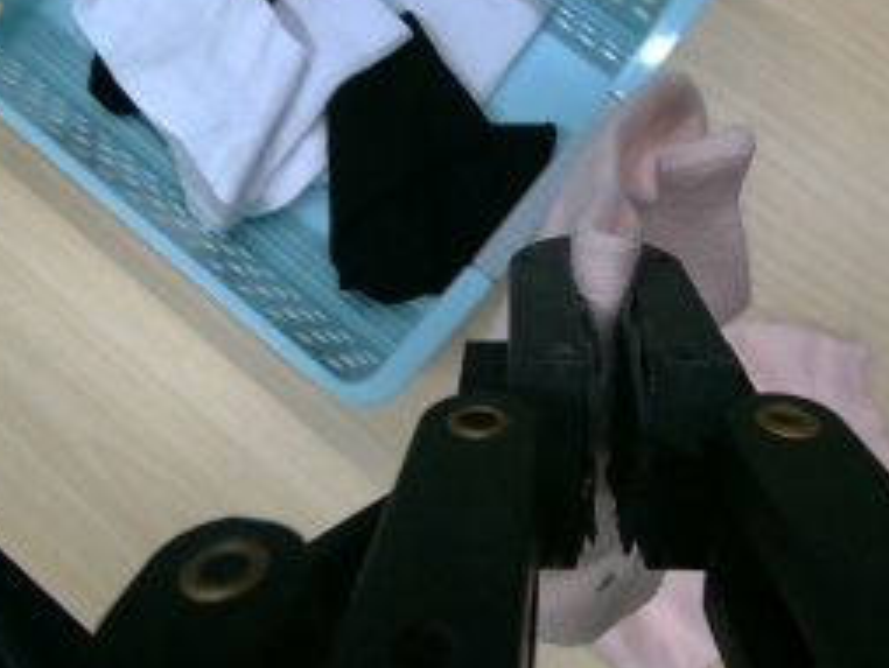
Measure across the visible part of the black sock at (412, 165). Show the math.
True span ≈ 9.5 cm
Edge pixels: (336, 264), (467, 95)
Span in pixels = √((467 - 336)² + (264 - 95)²) = 214 px
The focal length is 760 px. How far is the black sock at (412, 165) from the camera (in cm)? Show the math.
Depth = focal length · true span / span in pixels = 760 · 9.5 / 214 = 33.7 cm
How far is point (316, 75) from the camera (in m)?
0.34
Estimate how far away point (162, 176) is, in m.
0.35
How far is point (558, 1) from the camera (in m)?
0.36
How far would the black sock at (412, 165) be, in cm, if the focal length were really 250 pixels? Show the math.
Depth = focal length · true span / span in pixels = 250 · 9.5 / 214 = 11.1 cm
